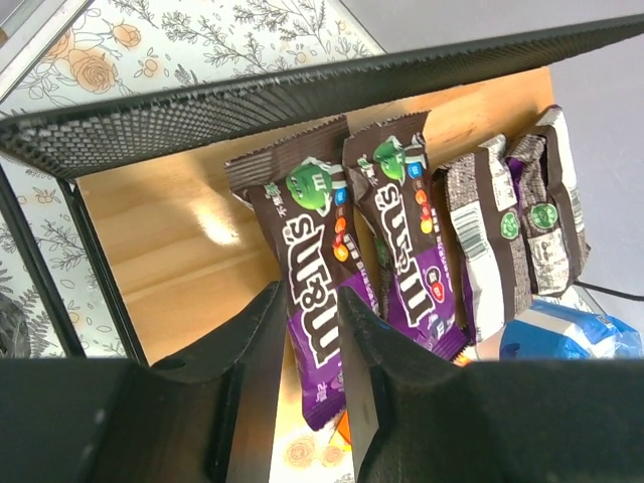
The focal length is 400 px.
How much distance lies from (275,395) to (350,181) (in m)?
0.101

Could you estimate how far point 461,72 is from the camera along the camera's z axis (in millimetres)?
173

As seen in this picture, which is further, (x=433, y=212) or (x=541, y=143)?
(x=541, y=143)

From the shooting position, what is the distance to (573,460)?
29 millimetres

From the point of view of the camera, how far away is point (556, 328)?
41.2 cm

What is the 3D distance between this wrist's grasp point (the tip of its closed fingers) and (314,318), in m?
0.032

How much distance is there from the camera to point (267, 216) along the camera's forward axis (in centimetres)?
16.6

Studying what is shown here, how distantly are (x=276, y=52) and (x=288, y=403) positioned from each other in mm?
289

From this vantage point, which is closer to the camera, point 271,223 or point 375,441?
point 375,441

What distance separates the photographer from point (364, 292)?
0.192 metres

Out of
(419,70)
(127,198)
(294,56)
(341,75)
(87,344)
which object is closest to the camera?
(341,75)

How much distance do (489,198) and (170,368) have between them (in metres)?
0.206

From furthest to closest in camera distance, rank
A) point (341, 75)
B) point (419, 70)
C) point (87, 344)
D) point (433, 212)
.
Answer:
point (87, 344) > point (433, 212) > point (419, 70) > point (341, 75)

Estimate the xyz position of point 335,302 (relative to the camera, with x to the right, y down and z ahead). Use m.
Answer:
(0.010, 0.026, 0.183)

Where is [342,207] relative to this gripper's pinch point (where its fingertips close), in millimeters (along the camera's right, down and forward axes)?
(14, -35, 32)

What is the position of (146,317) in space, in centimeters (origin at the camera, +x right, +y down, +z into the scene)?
(-7.3, 3.1, 17.0)

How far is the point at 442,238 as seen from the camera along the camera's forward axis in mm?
217

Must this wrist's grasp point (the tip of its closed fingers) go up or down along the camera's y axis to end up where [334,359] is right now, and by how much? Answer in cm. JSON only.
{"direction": "down", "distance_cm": 3.5}

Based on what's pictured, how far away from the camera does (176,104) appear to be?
3.68 inches

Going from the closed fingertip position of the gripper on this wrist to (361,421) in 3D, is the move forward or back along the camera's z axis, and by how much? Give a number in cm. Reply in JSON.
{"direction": "back", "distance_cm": 7.2}

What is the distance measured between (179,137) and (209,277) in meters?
0.068

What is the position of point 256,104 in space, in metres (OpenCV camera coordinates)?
(-0.018, -0.043, 0.119)

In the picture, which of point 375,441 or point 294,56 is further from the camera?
point 294,56

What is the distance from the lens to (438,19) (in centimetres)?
34.2

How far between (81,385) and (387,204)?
16.8cm

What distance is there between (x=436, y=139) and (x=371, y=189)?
6.7 cm

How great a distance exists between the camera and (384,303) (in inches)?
7.90
